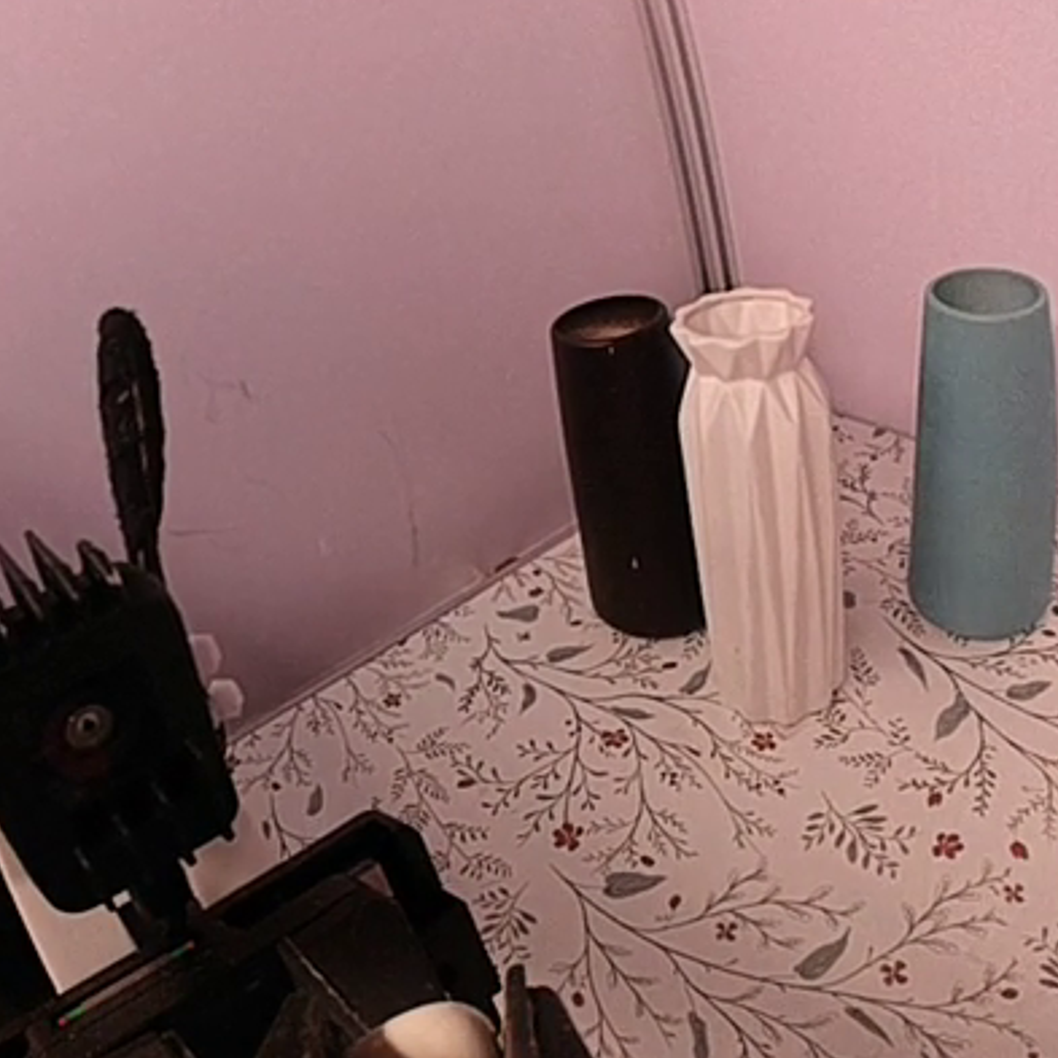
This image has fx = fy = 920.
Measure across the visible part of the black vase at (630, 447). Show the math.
Physical size ≈ 22.0 cm
Opposite edges: (612, 296), (654, 636)
Size in the image = √((654 - 612)² + (636 - 296)²) = 343 px
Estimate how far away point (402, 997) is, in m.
0.135
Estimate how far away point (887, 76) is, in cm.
53.5
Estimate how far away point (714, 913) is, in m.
0.419
